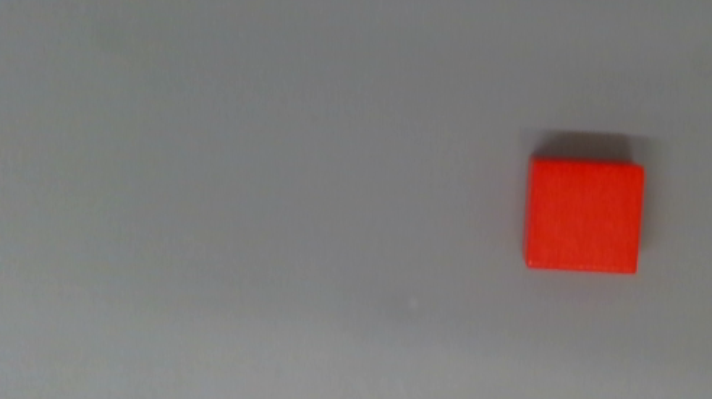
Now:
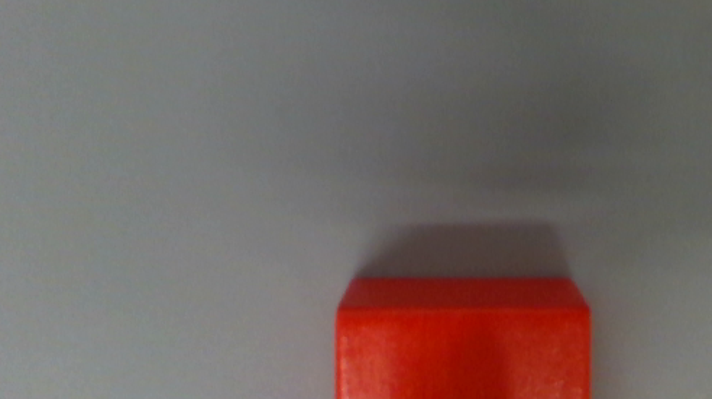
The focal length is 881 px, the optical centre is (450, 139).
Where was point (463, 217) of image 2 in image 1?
[583, 139]
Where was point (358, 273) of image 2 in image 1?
[533, 162]
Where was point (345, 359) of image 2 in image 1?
[535, 192]
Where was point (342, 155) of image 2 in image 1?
[530, 107]
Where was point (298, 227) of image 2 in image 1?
[507, 139]
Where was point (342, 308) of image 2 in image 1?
[534, 171]
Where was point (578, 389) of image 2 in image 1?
[635, 211]
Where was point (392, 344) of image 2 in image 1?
[556, 187]
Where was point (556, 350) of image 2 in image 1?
[626, 193]
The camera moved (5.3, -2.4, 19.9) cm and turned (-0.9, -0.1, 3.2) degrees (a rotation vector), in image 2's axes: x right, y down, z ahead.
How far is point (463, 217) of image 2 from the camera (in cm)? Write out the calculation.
Match in image 1: (583, 139)
Lens distortion: small
With the camera's turn undone = (583, 139) rotated by (0.9, 0.1, -3.2) degrees = (584, 118)
Shift in x = 584 - 463 = 121 px
Pixels from centre = 584 - 450 = 134 px
Depth = (focal length * move right - pixels from centre * move ahead) / shift = (881 * 5.3 - 134 * 19.9) / 121 = (4669.3 - 2666.6) / 121 = 2002.7 / 121 = 16.6 cm
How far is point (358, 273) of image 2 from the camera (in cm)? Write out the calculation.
Match in image 1: (533, 162)
Lens distortion: small
With the camera's turn undone = (533, 162) rotated by (0.9, 0.1, -3.2) degrees = (535, 143)
Shift in x = 535 - 358 = 177 px
Pixels from centre = 535 - 450 = 85 px
Depth = (focal length * move right - pixels from centre * move ahead) / shift = (881 * 5.3 - 85 * 19.9) / 177 = (4669.3 - 1691.5) / 177 = 2977.8 / 177 = 16.8 cm
